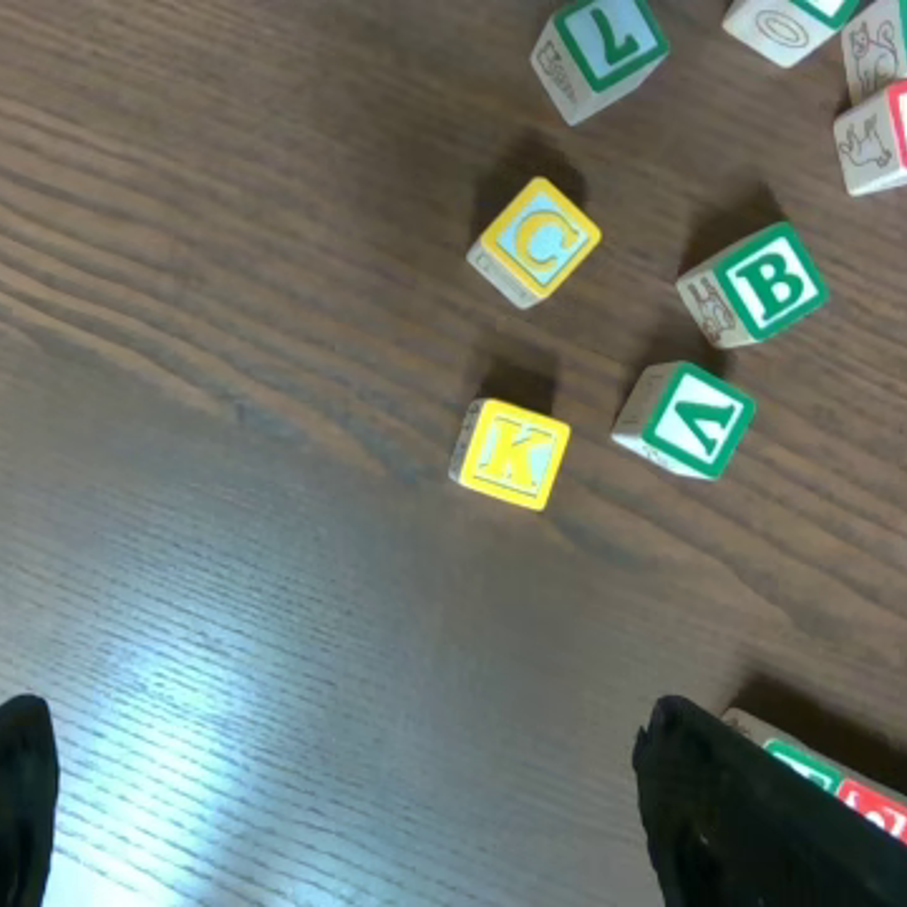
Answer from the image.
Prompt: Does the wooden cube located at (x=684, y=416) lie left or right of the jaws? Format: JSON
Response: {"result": "right"}

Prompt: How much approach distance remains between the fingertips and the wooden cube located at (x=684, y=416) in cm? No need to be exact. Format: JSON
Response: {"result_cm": 18}

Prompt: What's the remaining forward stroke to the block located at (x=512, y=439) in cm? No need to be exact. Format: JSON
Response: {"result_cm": 17}

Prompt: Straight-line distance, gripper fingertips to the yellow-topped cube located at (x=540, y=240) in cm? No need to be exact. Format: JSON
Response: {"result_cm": 21}

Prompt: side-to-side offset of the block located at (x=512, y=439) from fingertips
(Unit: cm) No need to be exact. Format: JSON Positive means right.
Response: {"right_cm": 6}

